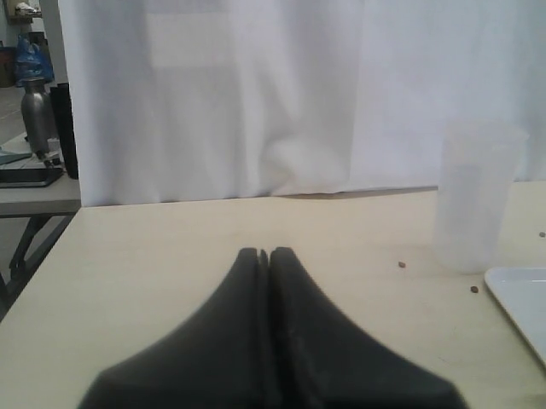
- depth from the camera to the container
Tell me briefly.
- Its depth is about 0.467m.
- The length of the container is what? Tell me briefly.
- around 0.179m
